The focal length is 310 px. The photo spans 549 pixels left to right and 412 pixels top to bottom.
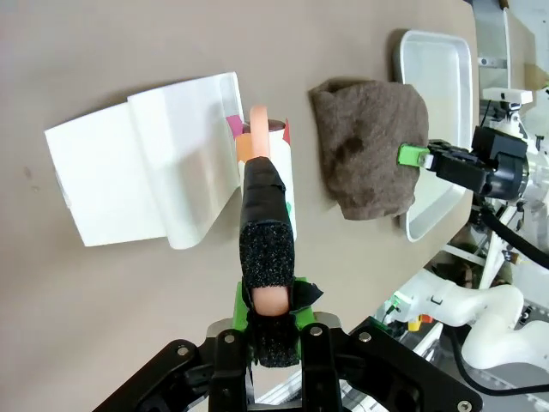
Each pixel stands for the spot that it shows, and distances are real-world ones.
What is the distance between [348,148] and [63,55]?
30.0 centimetres

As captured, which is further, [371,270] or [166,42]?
[371,270]

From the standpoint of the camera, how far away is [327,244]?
0.42 metres

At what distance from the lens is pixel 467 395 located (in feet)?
0.23

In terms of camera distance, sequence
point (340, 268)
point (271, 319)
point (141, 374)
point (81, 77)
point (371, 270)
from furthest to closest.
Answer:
point (371, 270) → point (340, 268) → point (81, 77) → point (271, 319) → point (141, 374)

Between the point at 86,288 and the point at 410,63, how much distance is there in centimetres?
53.4

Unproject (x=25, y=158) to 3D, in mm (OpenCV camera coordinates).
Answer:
(-198, -49, 179)

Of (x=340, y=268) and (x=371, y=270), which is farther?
(x=371, y=270)

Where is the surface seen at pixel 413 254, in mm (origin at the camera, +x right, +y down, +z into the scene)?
(286, 70, 620)

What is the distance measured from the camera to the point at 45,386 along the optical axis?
22.7 cm

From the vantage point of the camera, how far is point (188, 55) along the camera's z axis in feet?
0.77

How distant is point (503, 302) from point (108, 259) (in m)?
0.90

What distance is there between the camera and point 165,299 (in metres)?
0.30

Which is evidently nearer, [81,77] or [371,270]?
[81,77]

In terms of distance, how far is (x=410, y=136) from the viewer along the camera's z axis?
0.33m

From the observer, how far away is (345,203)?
37.6cm

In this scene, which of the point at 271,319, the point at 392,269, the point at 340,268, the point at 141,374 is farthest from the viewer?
the point at 392,269

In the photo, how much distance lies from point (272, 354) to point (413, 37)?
0.48 meters

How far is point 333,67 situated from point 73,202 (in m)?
0.31

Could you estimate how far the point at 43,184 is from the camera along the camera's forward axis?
7.67 inches

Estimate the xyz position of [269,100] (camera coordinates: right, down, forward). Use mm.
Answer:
(-11, -124, 301)

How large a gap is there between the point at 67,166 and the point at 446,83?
2.089 feet

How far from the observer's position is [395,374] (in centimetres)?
9.0
